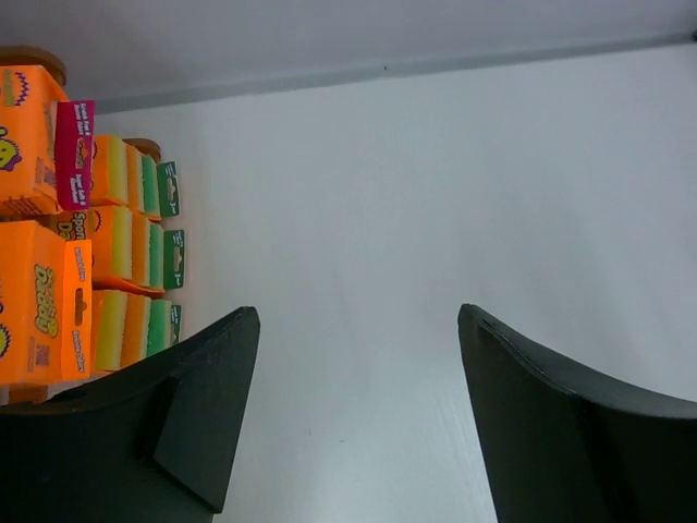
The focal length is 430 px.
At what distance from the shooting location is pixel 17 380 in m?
0.248

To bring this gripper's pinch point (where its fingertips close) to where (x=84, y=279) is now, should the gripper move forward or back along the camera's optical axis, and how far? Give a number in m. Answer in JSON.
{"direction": "forward", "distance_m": 0.158}

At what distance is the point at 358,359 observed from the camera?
47.0 centimetres

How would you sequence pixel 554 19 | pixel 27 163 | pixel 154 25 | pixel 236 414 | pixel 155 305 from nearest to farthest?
pixel 236 414 < pixel 27 163 < pixel 155 305 < pixel 154 25 < pixel 554 19

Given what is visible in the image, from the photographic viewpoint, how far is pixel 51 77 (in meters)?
0.329

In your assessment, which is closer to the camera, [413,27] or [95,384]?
[95,384]

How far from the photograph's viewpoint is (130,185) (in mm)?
433

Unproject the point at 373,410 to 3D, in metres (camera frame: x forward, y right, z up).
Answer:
(0.455, 0.020, -0.158)

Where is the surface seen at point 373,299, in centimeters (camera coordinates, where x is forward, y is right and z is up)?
(49.4, 2.2, -4.3)

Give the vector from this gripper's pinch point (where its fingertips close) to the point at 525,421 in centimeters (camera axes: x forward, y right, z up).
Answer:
(-5.9, 3.6, -1.5)

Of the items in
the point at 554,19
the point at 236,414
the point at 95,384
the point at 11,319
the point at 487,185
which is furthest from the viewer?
the point at 554,19

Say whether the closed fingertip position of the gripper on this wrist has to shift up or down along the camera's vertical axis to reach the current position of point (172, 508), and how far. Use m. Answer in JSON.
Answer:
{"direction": "down", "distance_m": 0.030}

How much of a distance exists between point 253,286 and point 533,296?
33.4 centimetres

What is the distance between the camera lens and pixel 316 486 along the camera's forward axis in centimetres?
42.6

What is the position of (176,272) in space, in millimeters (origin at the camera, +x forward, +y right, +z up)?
(452, -189, -11)

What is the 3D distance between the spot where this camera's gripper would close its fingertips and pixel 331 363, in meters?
0.330

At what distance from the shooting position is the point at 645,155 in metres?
0.607

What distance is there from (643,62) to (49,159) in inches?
31.88

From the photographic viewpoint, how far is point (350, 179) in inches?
21.28

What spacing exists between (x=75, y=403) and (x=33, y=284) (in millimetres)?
256

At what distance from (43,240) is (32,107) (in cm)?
10.2

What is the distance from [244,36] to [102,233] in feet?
0.961

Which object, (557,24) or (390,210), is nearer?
(390,210)

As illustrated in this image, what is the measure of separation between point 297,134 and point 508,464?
0.513 m

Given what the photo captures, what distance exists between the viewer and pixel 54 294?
0.950ft

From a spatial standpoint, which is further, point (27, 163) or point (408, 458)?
point (408, 458)

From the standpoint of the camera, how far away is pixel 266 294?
482 mm
